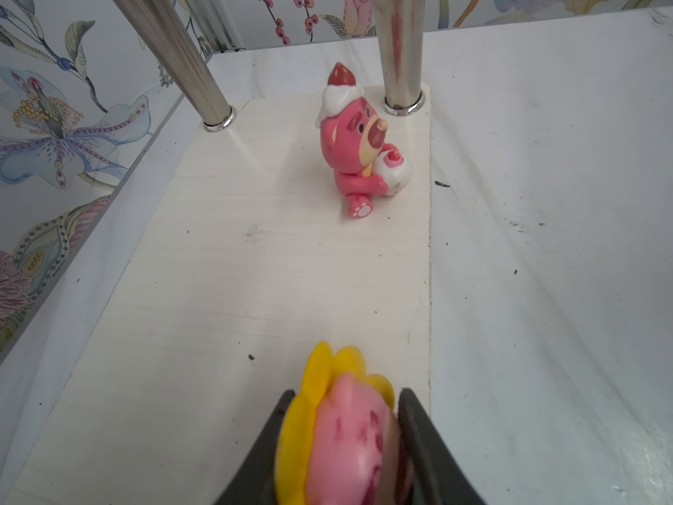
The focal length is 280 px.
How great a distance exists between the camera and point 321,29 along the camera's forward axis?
1.506 feet

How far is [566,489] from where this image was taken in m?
0.144

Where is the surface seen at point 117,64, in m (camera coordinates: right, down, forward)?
(-0.292, -0.235, 0.385)

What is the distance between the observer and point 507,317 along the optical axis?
0.186 metres

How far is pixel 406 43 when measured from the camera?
0.165 m

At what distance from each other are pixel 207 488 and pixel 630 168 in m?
0.335

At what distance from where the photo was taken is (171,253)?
7.58 inches

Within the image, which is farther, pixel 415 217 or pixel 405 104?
pixel 405 104

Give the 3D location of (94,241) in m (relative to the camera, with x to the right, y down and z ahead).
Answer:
(-0.262, -0.011, 0.320)

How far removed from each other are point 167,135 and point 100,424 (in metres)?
0.337

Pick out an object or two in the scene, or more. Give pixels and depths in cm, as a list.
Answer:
- sunflower toy (338,420): 7.6 cm

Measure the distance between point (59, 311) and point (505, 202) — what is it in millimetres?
417

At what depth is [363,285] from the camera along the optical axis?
5.89 inches

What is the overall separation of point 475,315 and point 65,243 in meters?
0.447

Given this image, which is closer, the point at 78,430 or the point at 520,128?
the point at 78,430

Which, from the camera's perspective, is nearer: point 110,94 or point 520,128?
point 520,128

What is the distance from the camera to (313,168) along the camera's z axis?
0.196m

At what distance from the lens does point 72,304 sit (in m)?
0.285
